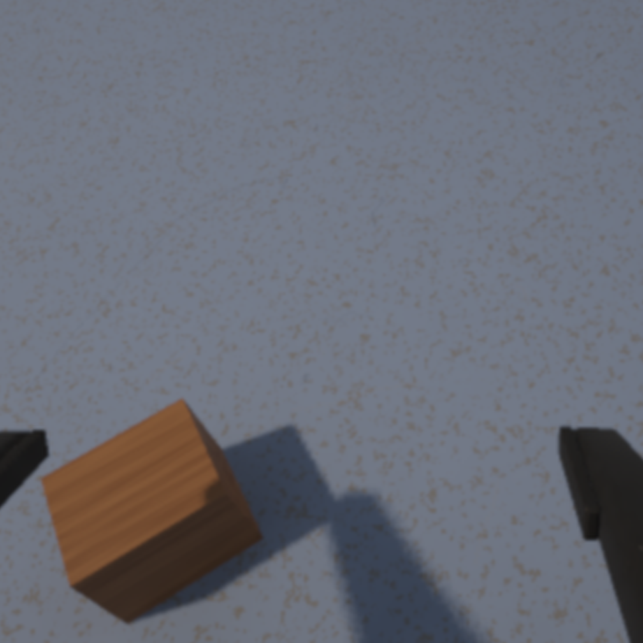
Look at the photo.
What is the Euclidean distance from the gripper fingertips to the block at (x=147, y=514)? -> 3.9 centimetres
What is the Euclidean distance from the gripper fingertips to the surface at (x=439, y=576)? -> 4.4 centimetres
